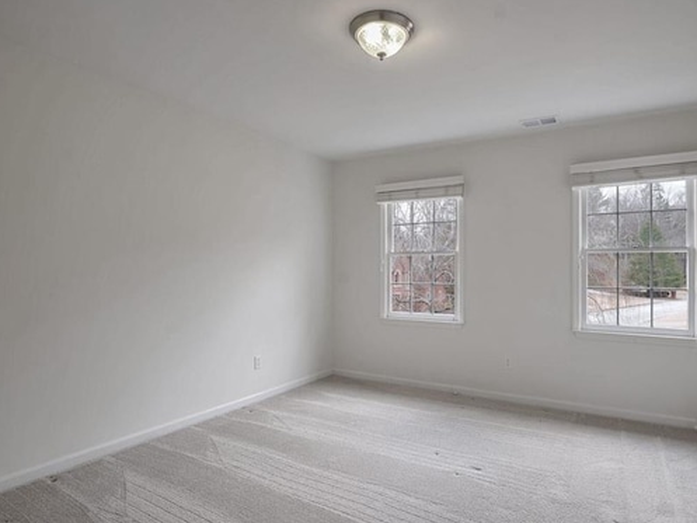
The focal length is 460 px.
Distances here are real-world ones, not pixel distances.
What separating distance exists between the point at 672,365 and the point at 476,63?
2836mm

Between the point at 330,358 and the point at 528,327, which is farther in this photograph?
the point at 330,358

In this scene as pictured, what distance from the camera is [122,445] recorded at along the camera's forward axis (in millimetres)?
3293

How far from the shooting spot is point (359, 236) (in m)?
5.21

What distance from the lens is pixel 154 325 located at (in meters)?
3.52

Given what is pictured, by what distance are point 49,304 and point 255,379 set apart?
1915mm

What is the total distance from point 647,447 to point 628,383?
0.71m

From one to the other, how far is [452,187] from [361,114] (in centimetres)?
127

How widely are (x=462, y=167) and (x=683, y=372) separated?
262cm

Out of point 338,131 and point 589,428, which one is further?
point 338,131

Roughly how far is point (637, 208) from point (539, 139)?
41.1 inches

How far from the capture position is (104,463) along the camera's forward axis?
3.06 m

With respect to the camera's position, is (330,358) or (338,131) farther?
(330,358)

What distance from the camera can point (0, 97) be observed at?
8.98ft

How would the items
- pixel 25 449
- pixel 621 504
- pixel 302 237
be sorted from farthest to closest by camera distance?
1. pixel 302 237
2. pixel 25 449
3. pixel 621 504

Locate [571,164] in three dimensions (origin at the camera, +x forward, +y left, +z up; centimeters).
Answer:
(390, -198, 86)

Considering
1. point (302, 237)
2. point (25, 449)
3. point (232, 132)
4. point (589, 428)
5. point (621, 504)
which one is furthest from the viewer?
point (302, 237)

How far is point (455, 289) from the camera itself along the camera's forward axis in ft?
15.2

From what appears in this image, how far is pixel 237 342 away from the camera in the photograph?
4.20m

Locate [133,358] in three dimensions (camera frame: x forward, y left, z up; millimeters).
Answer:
(3394, 1520, -691)

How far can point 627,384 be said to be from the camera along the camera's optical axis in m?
3.66

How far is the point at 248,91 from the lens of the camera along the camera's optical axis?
3392mm

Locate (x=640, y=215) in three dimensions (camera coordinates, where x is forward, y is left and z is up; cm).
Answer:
(368, -248, 39)
